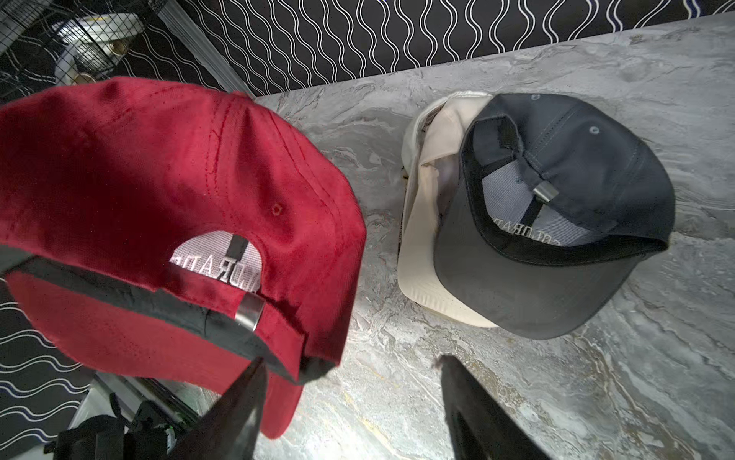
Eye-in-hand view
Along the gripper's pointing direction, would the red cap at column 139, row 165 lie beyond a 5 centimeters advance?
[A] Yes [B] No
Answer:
A
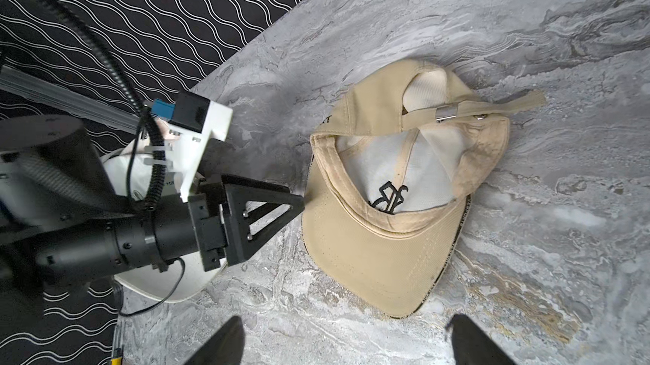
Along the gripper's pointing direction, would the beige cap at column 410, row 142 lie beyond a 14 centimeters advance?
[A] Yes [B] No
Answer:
A
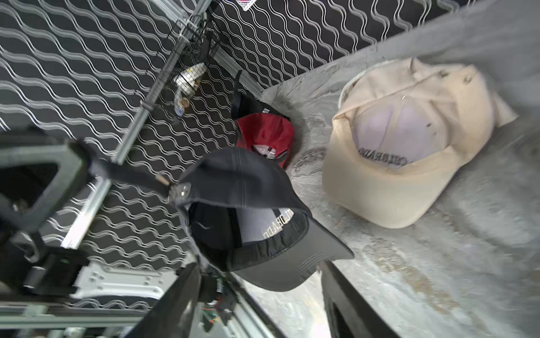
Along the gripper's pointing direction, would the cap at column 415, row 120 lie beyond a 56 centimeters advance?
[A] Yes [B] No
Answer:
B
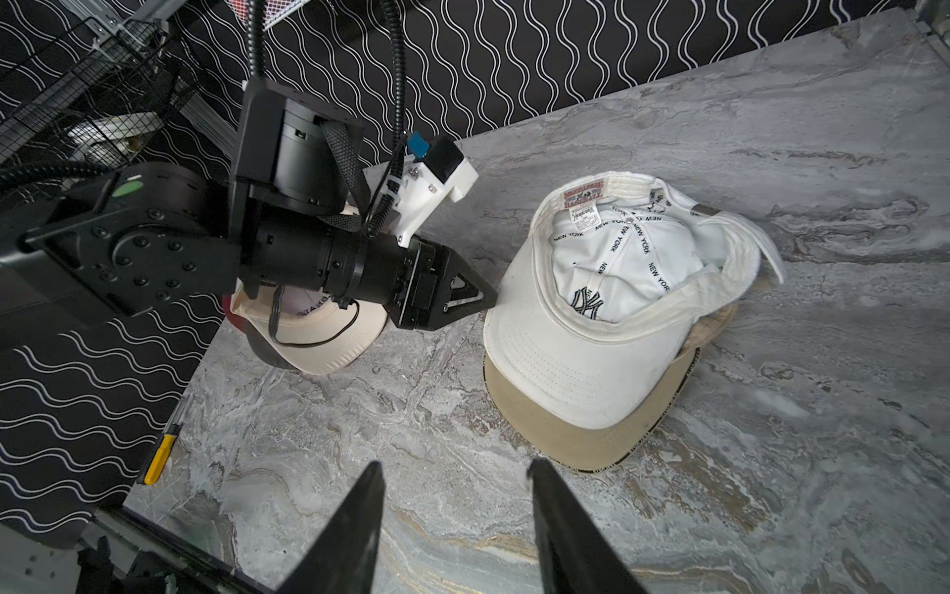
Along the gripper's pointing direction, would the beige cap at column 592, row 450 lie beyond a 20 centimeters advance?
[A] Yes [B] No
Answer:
B
